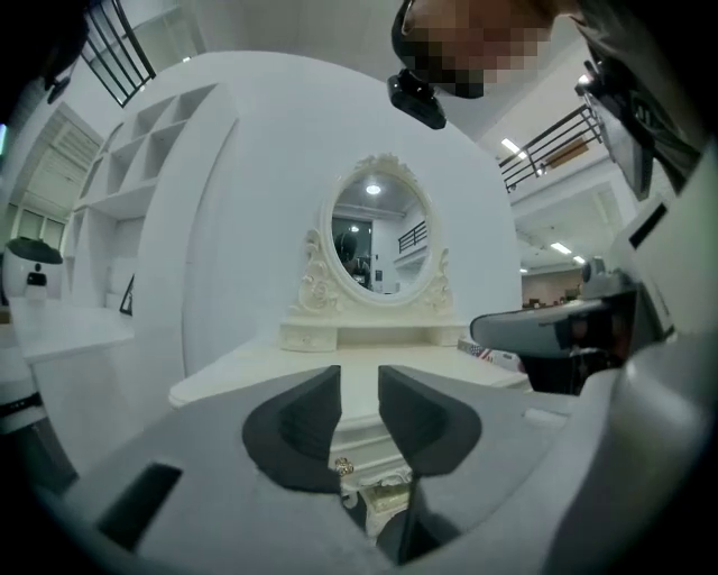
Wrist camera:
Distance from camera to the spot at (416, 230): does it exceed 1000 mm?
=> no
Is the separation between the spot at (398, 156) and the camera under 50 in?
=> yes
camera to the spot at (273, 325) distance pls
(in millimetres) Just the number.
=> 583
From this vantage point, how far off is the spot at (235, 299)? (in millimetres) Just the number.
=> 557
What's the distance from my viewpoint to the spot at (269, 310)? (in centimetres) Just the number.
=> 58.4
